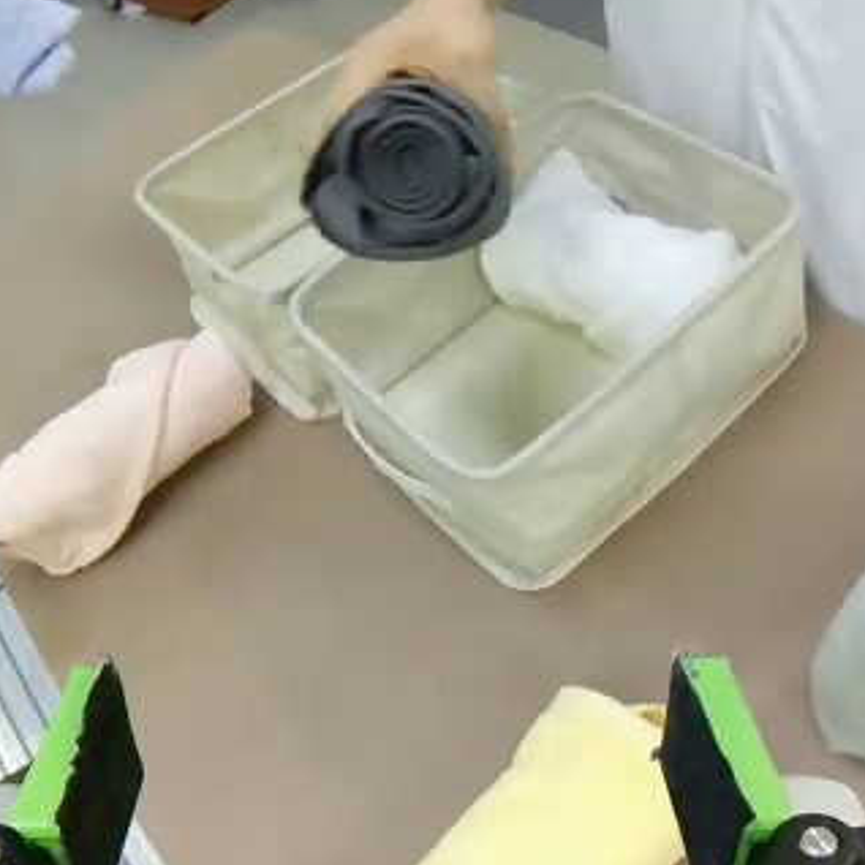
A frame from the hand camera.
If the yellow roll at pixel (567, 839) and the pink roll at pixel (55, 507) got mixed up and traded places, where would the yellow roll at pixel (567, 839) sit relative to the pink roll at pixel (55, 507) afterward, right or left?
Answer:
left
Suppose the yellow roll at pixel (567, 839) is dragged straight away from the pink roll at pixel (55, 507). Which way does it move in the camera's view, left or right?
Answer:
right
If a sonar at the camera pinged, whose echo would come back last, the yellow roll at pixel (567, 839) or the pink roll at pixel (55, 507)?
Answer:
the pink roll
Taking image rows numbered from the top, is the row of the yellow roll at pixel (567, 839) minus the row of the pink roll at pixel (55, 507) negative or positive?
Answer:
positive
